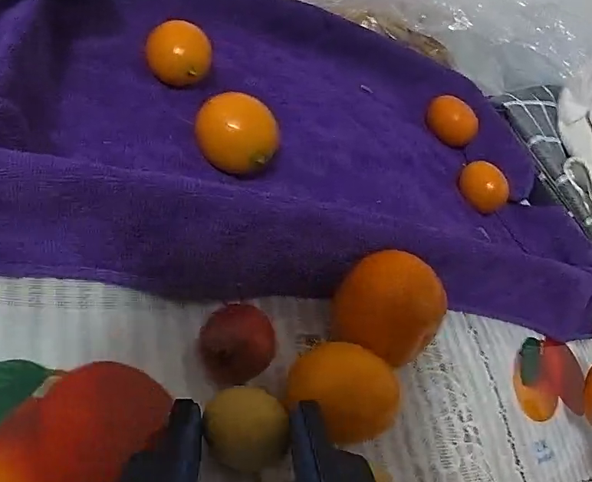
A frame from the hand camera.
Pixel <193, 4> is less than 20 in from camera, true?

yes

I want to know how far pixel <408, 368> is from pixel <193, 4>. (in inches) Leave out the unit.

9.6

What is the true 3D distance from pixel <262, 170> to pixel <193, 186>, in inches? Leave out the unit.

3.0

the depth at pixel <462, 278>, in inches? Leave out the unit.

7.9

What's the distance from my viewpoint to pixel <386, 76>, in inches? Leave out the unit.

13.4

